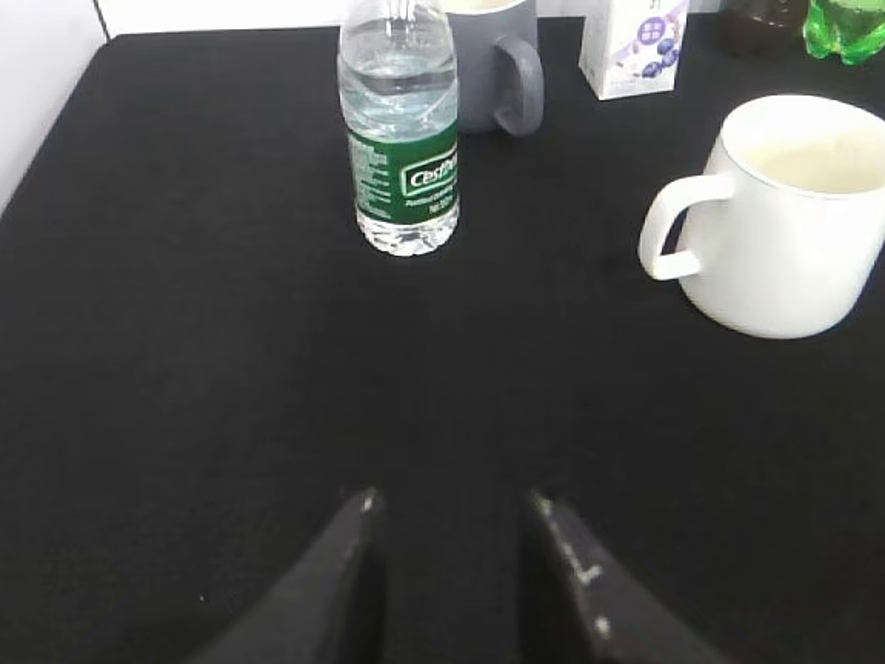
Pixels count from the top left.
### Test: the cup @ x=799, y=191 width greater than 120 millimeters?
No.

### So how far away from us is the cup @ x=799, y=191 in this picture? I need it in millimeters. Roughly is fine. Number only.
318

